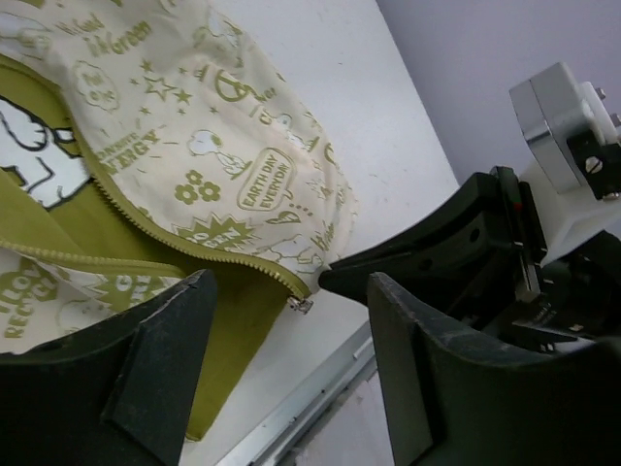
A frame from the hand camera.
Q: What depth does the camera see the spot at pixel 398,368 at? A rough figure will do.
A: 10 cm
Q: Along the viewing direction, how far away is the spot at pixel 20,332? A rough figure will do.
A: 22 cm
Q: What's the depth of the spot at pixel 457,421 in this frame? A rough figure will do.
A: 6 cm
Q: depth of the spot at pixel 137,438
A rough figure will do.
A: 8 cm
